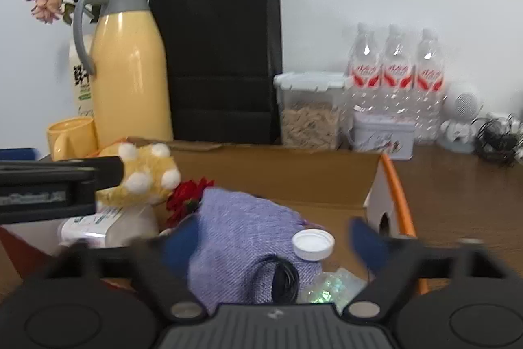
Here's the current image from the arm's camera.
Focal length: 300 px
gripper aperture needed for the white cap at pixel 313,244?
30 millimetres
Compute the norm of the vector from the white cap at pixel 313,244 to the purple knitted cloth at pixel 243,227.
57 millimetres
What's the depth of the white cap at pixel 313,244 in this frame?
213 millimetres
